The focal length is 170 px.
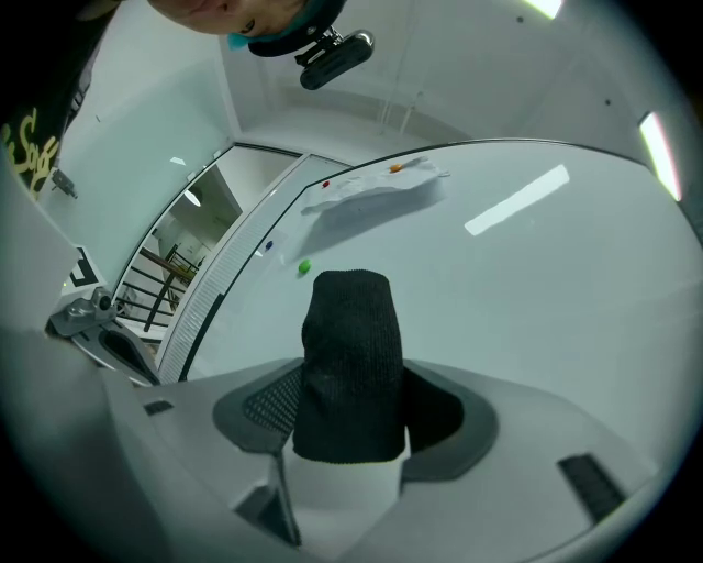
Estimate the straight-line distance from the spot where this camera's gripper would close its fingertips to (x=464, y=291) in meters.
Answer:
0.119

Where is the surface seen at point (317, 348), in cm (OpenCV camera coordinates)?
(-1.9, 3.9, 9.1)

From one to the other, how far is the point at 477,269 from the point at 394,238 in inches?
4.28

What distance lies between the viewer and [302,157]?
3.586 feet

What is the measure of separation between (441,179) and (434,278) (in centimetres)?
19.3

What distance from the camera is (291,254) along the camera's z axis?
13.27 inches

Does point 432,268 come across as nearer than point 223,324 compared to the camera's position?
Yes

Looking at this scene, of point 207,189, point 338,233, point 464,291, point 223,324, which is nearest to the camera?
point 464,291

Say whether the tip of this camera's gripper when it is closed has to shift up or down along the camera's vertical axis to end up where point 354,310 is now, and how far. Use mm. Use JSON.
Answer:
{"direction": "up", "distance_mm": 35}

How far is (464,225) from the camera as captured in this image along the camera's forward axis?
0.165 m

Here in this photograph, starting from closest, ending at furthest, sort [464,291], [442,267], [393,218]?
[464,291]
[442,267]
[393,218]

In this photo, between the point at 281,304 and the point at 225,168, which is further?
the point at 225,168

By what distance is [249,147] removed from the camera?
3.786 feet

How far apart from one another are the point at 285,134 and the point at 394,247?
177.2 cm

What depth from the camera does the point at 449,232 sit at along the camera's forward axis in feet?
0.559

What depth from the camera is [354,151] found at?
113.4 cm

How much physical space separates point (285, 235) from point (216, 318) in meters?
0.308

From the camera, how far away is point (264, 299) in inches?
11.77

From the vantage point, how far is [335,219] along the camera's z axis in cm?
32.1

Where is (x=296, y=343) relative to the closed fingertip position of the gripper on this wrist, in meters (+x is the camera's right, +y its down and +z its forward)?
(-0.064, 0.029, 0.092)

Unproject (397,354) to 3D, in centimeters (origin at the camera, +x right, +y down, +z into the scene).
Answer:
(2.7, 4.3, 8.9)

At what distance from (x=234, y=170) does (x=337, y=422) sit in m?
1.938

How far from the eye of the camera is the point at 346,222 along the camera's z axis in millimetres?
292

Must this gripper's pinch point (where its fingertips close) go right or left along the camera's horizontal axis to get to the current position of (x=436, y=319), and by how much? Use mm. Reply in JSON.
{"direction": "right", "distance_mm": 81}

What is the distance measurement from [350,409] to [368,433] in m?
0.018

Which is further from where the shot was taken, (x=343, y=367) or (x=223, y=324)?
(x=223, y=324)

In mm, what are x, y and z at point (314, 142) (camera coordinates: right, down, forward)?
(-317, -1197, 1172)
